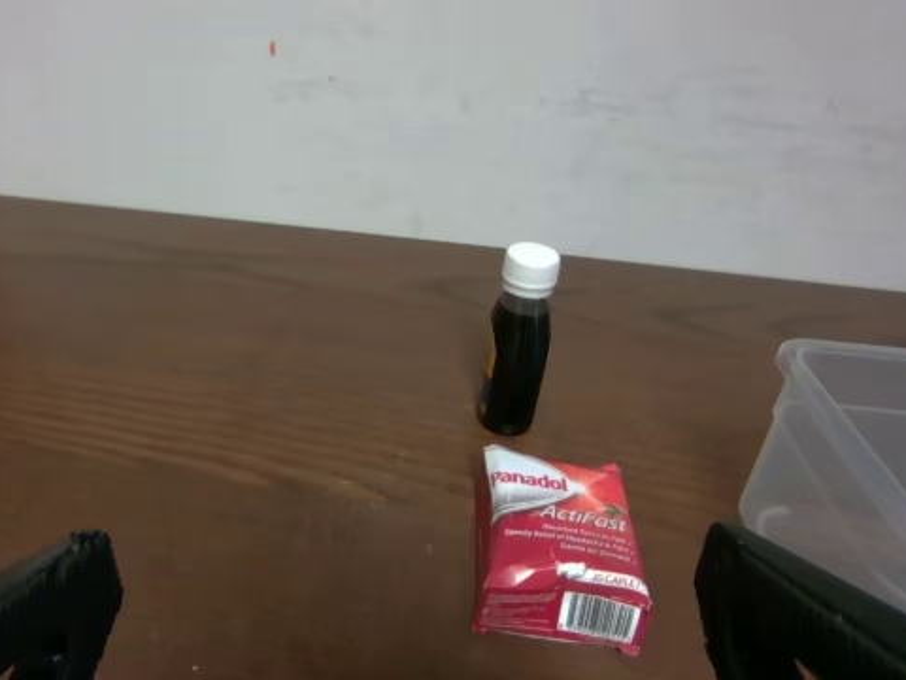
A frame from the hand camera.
> Would the centre of the photo get closer to the container located at x=869, y=490 if the container located at x=869, y=490 were nudged slightly leftward? Format: JSON
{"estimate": "yes"}
> Sweeping right in the camera image, does the gripper travel toward or away from the packet located at x=563, y=577? Format: JSON
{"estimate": "toward"}
> Which side of the container located at x=869, y=490 do I nudge, right or left, so it ends up farther from the middle of the image? Format: JSON
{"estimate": "left"}
